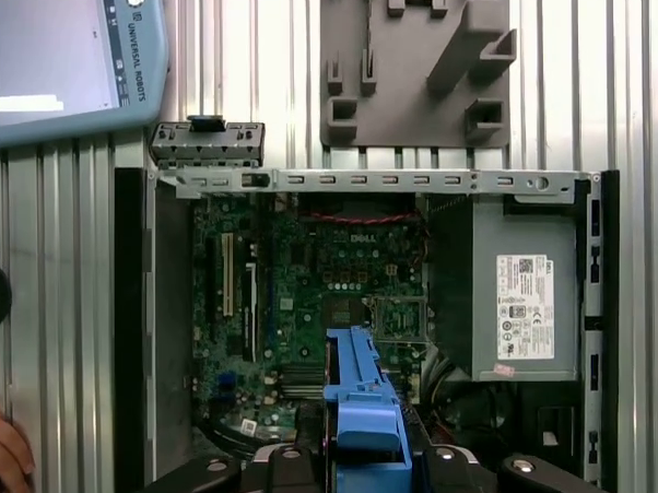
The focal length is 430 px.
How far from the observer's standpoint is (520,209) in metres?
0.31

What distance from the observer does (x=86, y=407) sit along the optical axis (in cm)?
47.8

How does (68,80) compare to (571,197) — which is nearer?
(571,197)

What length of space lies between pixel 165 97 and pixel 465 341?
39.7 cm

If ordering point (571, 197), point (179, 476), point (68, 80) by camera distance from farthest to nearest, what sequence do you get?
point (68, 80) → point (571, 197) → point (179, 476)

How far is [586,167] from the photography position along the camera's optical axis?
0.47m

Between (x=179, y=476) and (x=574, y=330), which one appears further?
(x=574, y=330)

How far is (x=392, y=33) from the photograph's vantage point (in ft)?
1.54

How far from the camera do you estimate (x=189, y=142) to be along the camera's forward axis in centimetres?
34.5

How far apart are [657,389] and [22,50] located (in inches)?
30.57

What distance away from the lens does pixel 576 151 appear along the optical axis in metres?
0.47

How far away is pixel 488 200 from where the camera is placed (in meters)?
0.32

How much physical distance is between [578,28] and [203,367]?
0.55 m

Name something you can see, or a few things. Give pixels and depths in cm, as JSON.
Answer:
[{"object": "grey power supply box", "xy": [526, 301], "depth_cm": 31.7}, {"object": "blue rail", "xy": [361, 403], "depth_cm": 13.1}, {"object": "pendant", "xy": [60, 60], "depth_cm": 45.0}, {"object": "motherboard", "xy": [313, 301], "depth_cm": 45.8}]

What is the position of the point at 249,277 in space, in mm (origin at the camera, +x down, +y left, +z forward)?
(28, 71, 390)

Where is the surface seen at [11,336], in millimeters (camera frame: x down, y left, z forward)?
(100, 353, 478)

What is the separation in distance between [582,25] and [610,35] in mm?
34

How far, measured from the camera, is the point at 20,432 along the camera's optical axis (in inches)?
18.77
